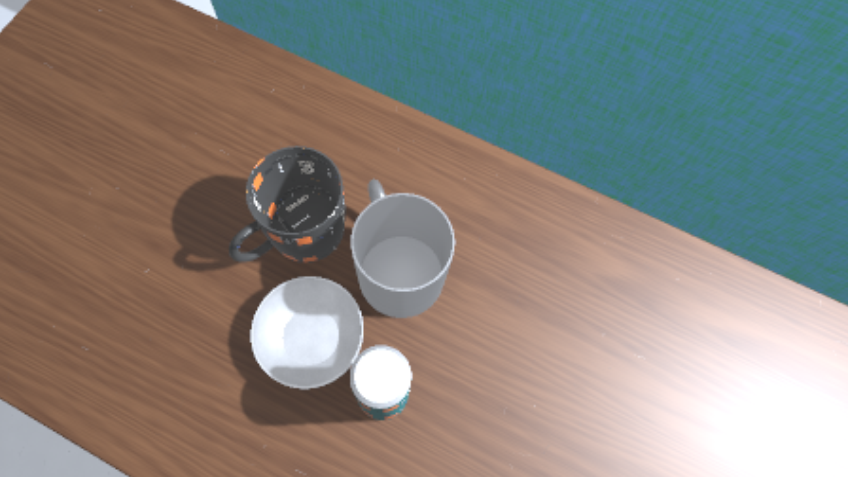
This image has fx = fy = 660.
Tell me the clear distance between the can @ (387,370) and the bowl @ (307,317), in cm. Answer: 1.3
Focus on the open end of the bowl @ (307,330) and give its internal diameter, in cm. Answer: 11.1
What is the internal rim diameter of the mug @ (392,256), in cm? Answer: 9.4
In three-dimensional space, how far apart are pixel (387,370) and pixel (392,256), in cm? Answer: 19.5
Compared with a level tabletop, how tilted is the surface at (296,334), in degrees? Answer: 0
